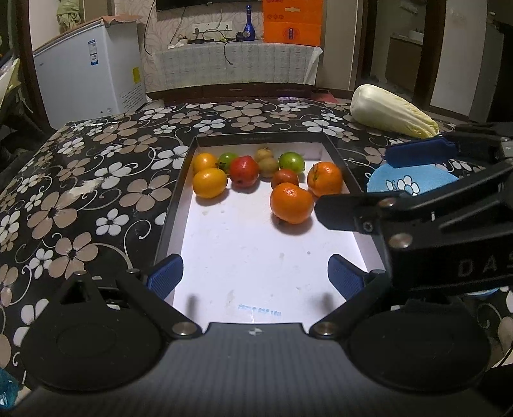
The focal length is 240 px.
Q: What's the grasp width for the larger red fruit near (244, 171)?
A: 3 cm
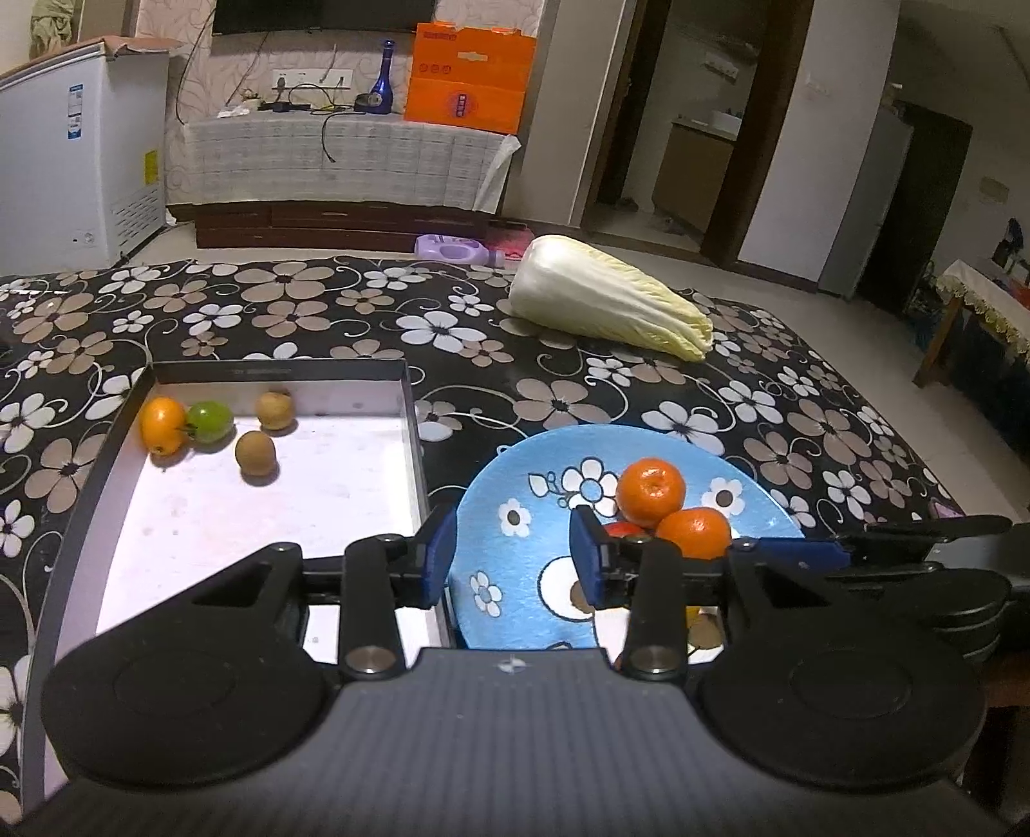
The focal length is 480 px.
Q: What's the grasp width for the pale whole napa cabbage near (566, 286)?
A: 7 cm
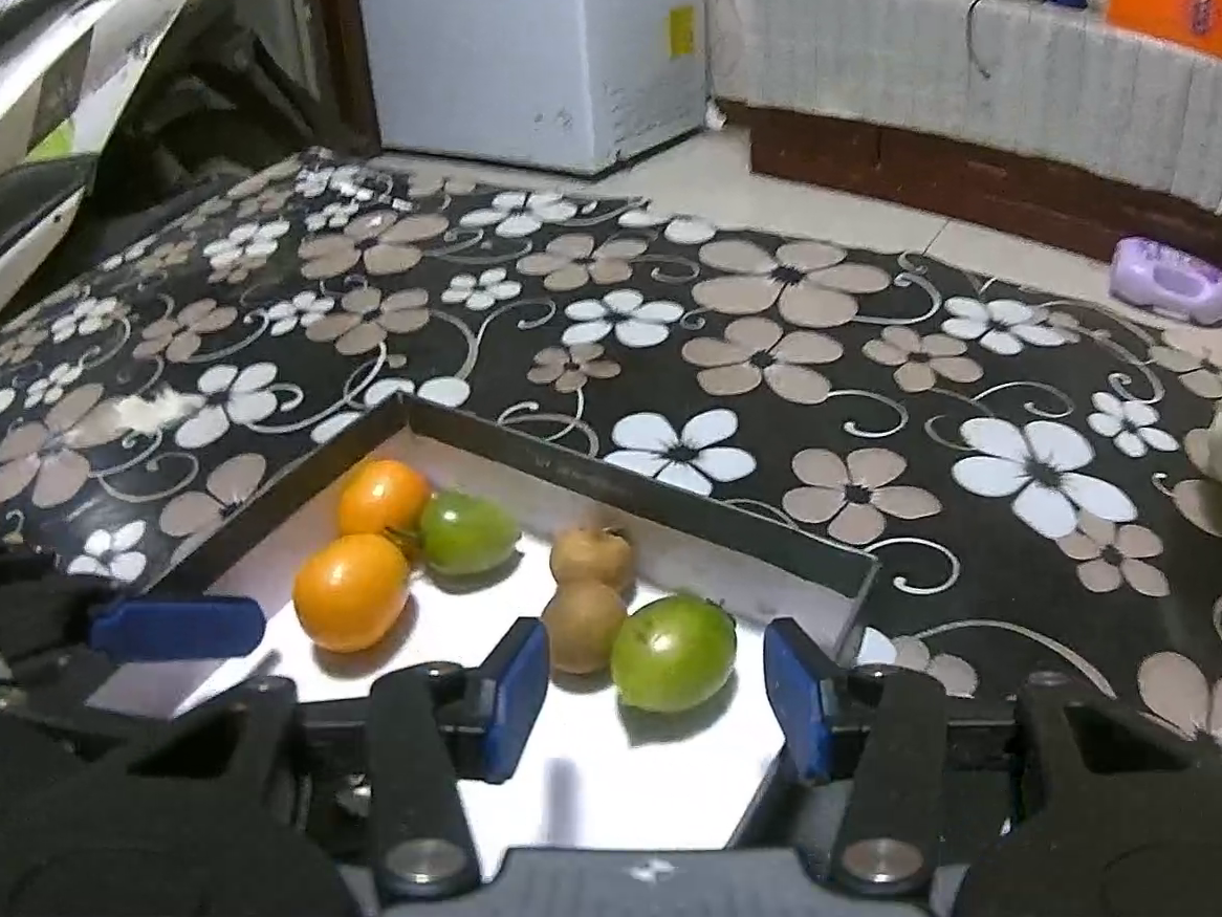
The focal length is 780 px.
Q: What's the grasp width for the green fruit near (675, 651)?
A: 3 cm
